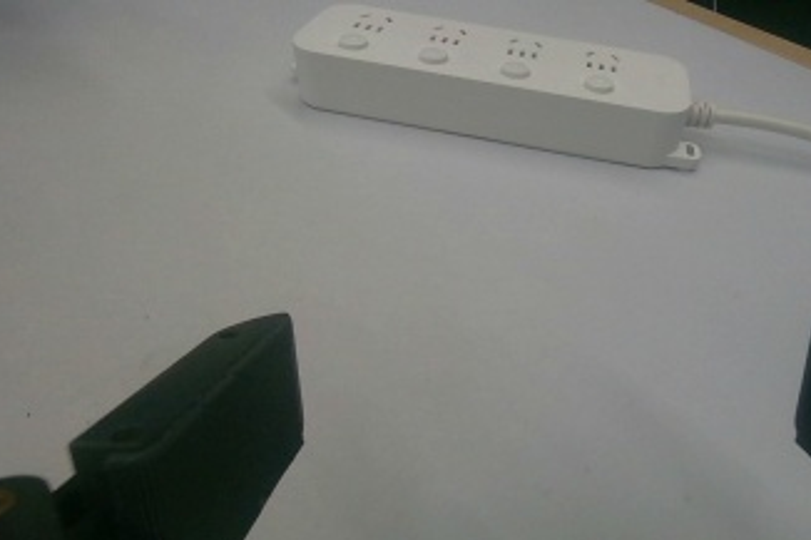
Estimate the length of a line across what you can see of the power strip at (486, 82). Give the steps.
Real size ≈ 19.3 cm
Endpoints: (294, 49), (684, 117)
Size in pixels = √((684 − 294)² + (117 − 49)²) = 396 px
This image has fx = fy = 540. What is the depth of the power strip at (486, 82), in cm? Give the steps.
Distance from the camera = focal length × real size / size in pixels = 540 × 19.3 / 396 = 26.3 cm
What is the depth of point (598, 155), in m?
0.28
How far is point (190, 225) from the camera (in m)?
0.22
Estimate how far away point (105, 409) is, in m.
0.16
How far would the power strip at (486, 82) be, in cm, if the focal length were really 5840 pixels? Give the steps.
Distance from the camera = focal length × real size / size in pixels = 5840 × 19.3 / 396 = 284.6 cm
